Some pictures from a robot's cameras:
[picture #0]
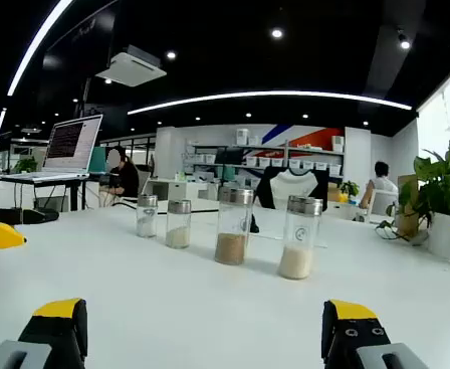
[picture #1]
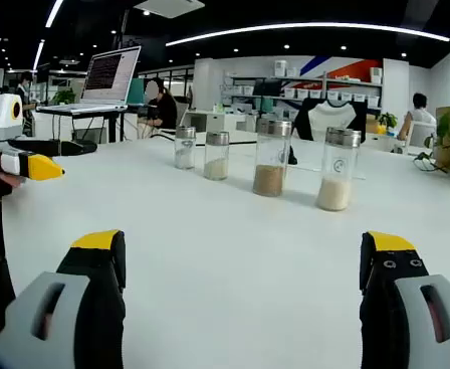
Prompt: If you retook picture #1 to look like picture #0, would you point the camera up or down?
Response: up

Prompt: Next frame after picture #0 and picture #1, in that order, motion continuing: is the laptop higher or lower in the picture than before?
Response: higher

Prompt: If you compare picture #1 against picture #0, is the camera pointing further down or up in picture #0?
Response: up

